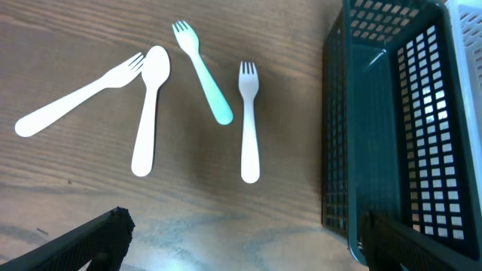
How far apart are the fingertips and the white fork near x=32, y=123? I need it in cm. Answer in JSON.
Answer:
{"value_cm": 30.3}
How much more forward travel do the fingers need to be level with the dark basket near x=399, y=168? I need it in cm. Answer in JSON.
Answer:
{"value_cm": 19.2}
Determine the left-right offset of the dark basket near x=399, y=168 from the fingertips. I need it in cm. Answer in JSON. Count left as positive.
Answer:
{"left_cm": -20.2}
